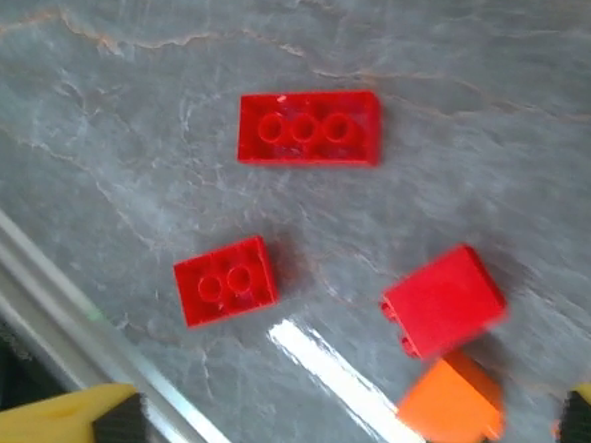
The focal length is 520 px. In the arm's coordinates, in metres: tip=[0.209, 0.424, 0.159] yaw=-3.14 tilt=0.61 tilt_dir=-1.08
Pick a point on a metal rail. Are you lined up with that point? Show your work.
Metal rail: pixel (40, 337)
Where the gripper would land, going straight down: (444, 324)
Error right in the picture: about -0.237 m
Error up in the picture: about -0.021 m
Picture right, in the arm's axes = (cos(yaw), sin(yaw)) = (cos(-3.14), sin(-3.14)) = (-1.000, -0.002)
Picture up, in the arm's axes = (-sin(yaw), cos(yaw)) = (0.002, -1.000)
Move = error right * picture right + error up * picture up = -0.237 * (-1.000, -0.002) + (-0.021) * (0.002, -1.000) = (0.237, 0.021) m
New position = tip + move = (0.209, 0.424) + (0.237, 0.021) = (0.446, 0.445) m
Distance to move = sqrt(0.237^2 + 0.021^2) = 0.238 m
Lined up (within 0.02 m)? 0.238 >= 0.02, so no
